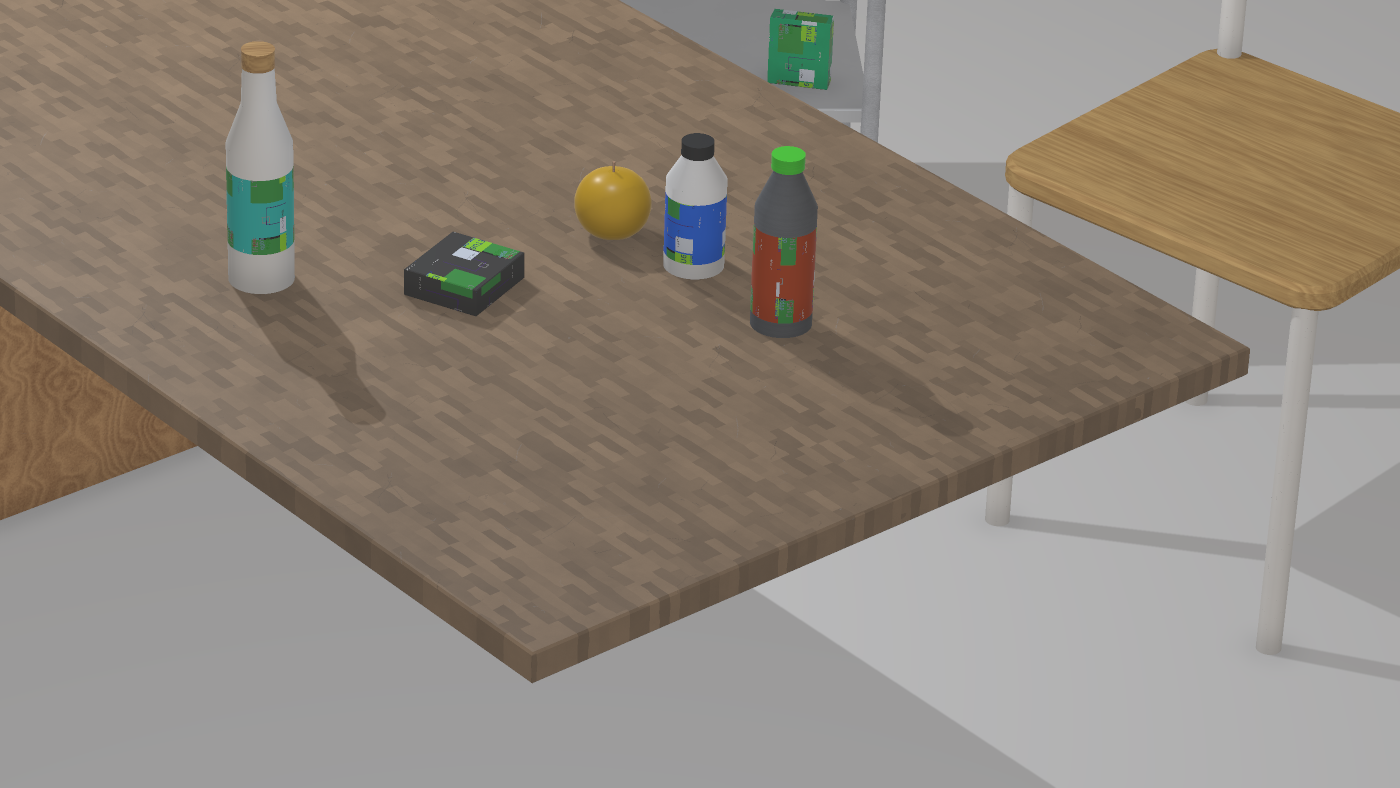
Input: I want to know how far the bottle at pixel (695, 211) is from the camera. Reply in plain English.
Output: Somewhere near 4.36m.
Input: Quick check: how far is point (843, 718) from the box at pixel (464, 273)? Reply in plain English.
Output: It comes to 1.00m.
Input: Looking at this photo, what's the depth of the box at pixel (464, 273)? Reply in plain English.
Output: Roughly 4.34m.
